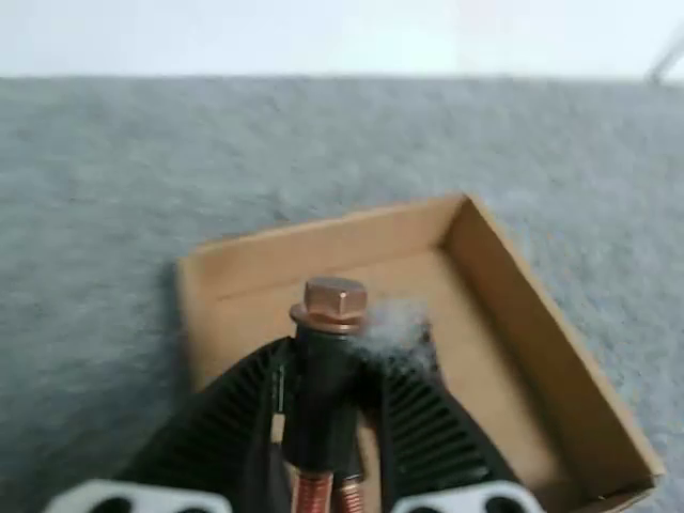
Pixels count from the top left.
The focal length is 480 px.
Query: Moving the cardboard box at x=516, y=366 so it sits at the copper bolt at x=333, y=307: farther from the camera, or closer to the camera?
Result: Closer
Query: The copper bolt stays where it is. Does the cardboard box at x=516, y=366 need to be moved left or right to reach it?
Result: Left
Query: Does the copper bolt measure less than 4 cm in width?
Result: Yes
